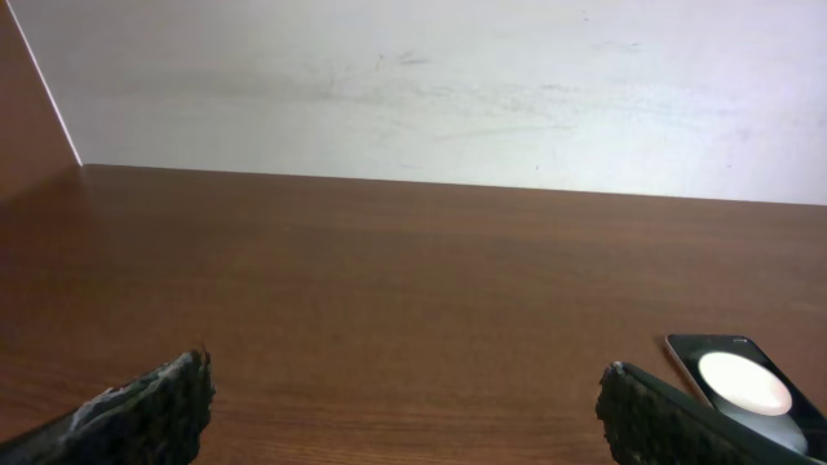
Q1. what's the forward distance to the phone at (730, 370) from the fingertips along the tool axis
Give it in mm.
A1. Looks like 167 mm.

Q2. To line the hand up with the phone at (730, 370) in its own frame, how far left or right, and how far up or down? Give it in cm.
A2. You'd move 24.1 cm to the right and 16.0 cm down.

